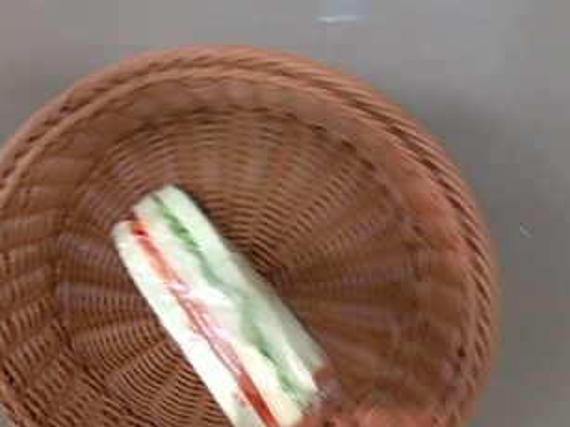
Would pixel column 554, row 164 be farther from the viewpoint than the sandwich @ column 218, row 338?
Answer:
Yes.
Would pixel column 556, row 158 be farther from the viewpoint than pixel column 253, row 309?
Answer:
Yes.
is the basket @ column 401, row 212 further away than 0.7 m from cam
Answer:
No.
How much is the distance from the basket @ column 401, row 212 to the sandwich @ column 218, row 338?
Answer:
0.135 m.
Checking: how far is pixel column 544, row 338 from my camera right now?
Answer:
0.455 m.
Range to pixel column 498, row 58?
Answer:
0.409 m.
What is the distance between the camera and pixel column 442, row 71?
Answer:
0.412 m.
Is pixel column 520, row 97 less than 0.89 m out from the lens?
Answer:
Yes.
